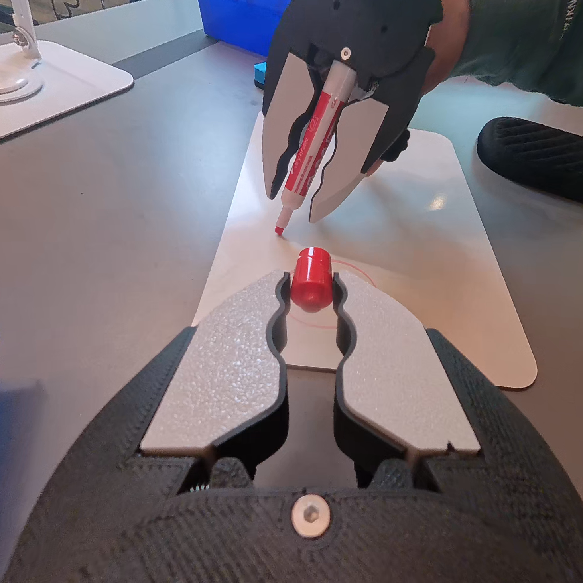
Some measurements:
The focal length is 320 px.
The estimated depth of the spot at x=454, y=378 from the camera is 0.076 m.
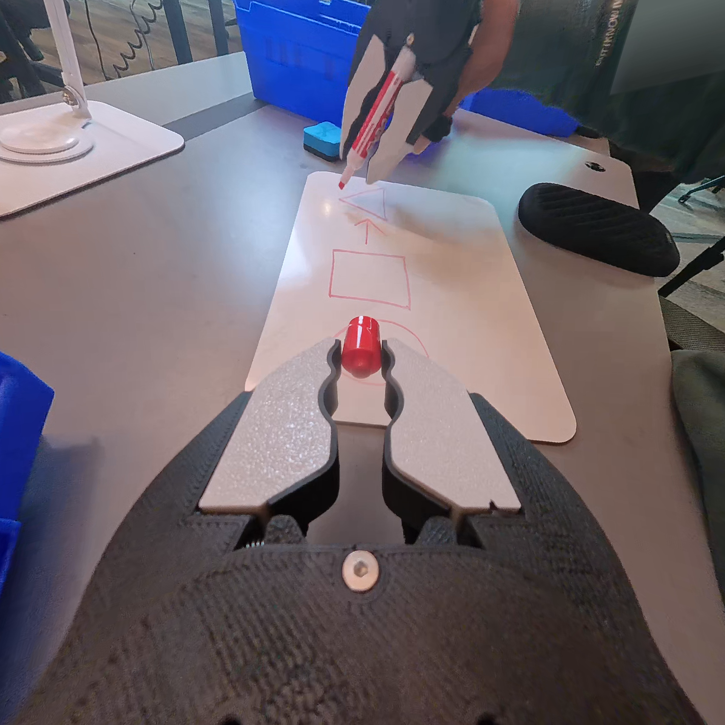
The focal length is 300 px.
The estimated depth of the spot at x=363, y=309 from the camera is 0.251 m.
